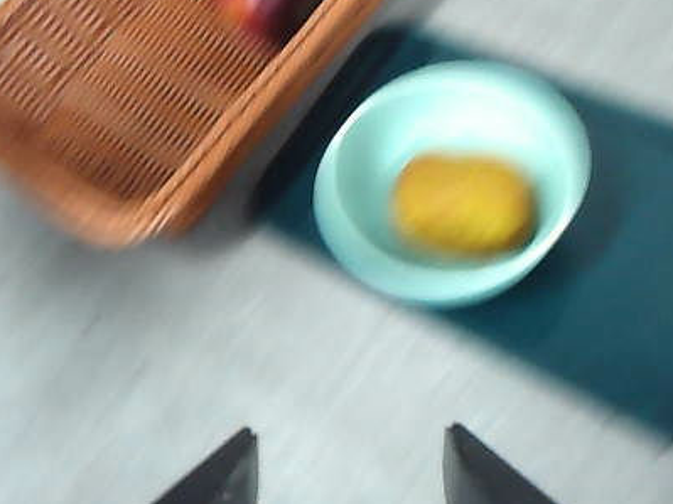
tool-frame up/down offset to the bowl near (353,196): down: 1.3 inches
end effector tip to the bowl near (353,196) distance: 10.5 inches
